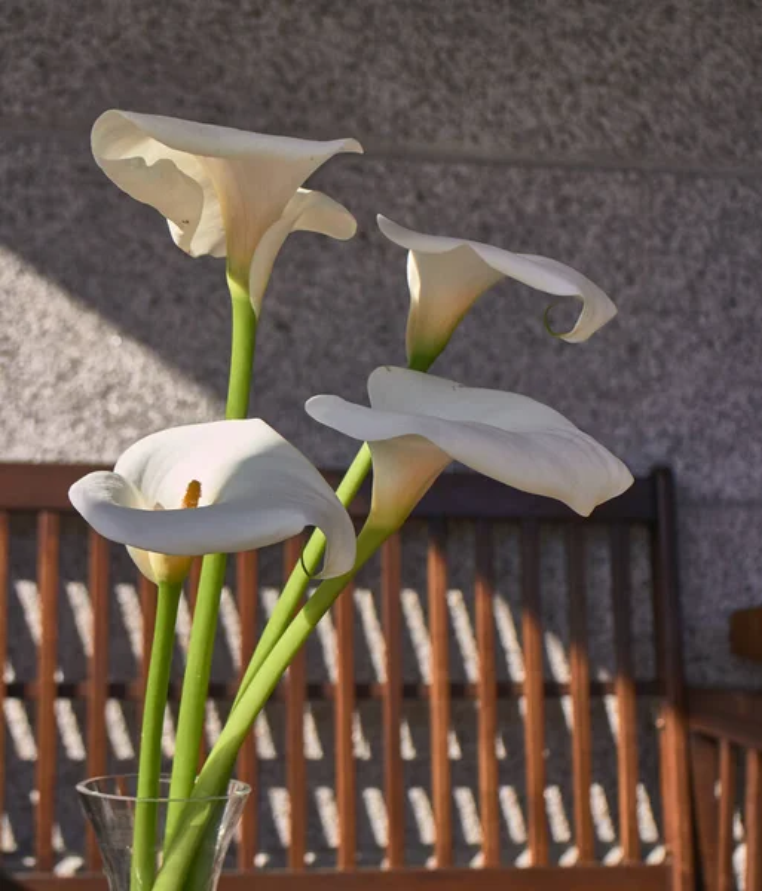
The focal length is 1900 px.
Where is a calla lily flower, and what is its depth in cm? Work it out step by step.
Position in the image: (470, 438)
Opposite edges: (306, 409), (630, 474)
Span in pixels = √((630 - 306)² + (474 - 409)²) = 330 px
Actual span ≈ 14.7 cm
Distance from the camera = focal length · actual span / span in pixels = 1900 · 14.7 / 330 = 84.6 cm
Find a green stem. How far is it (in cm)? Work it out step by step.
Position in the image: (210, 582)
Opposite edges: (165, 850), (245, 288)
Span in pixels = √((245 - 165)² + (850 - 288)²) = 568 px
Actual span ≈ 27.7 cm
Distance from the camera = focal length · actual span / span in pixels = 1900 · 27.7 / 568 = 92.7 cm
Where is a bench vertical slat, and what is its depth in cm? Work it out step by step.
Position in the image: (48, 683)
Opposite edges: (45, 870), (48, 511)
Span in pixels = √((48 - 45)² + (870 - 511)²) = 359 px
Actual span ≈ 42.5 cm
Distance from the camera = focal length · actual span / span in pixels = 1900 · 42.5 / 359 = 224.9 cm
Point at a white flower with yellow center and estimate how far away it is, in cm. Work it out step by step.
Position in the image: (211, 499)
Opposite edges: (69, 493), (339, 502)
Span in pixels = √((339 - 69)² + (502 - 493)²) = 270 px
Actual span ≈ 11.7 cm
Distance from the camera = focal length · actual span / span in pixels = 1900 · 11.7 / 270 = 82.3 cm
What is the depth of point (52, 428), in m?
2.438
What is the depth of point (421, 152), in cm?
260.2
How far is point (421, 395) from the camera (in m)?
0.902
